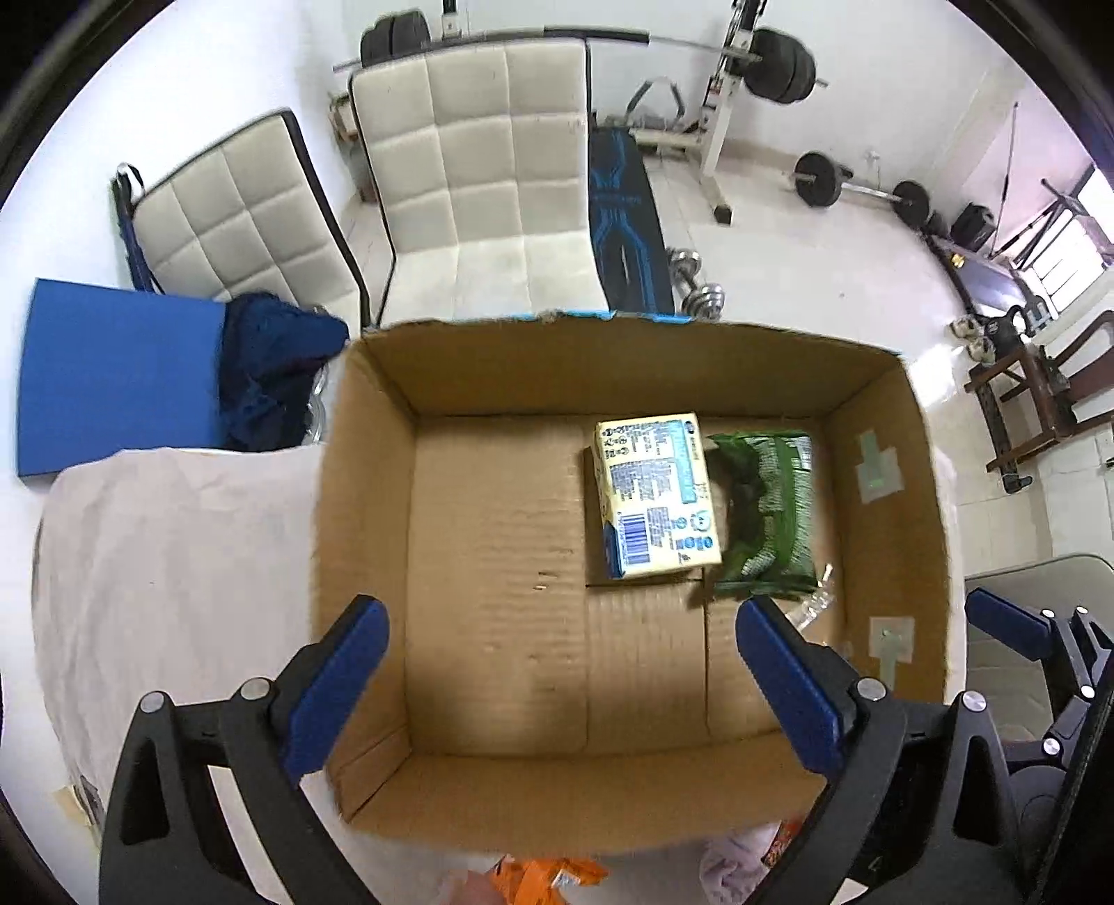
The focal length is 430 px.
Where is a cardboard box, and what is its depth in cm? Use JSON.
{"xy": [652, 473], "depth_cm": 23.9}
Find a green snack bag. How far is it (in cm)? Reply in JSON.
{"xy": [767, 557], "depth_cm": 22.8}
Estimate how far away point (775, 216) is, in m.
1.39
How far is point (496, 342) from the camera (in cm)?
21.5
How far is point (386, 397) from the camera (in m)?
0.24
